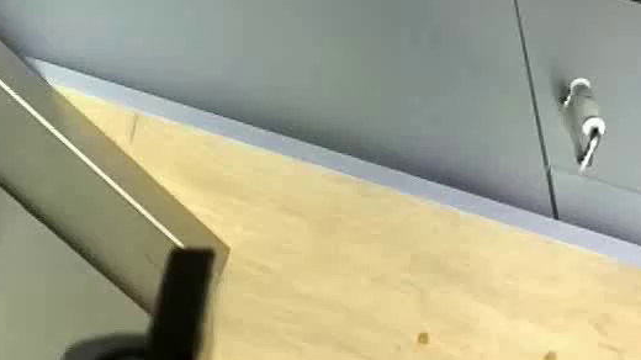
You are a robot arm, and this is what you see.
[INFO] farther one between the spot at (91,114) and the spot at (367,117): The spot at (367,117).
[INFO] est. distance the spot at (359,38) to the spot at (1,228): 479 millimetres.
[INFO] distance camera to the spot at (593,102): 893 millimetres.
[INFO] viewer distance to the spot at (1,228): 524 millimetres.
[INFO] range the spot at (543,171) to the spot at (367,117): 156 millimetres.
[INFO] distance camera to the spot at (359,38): 911 millimetres.
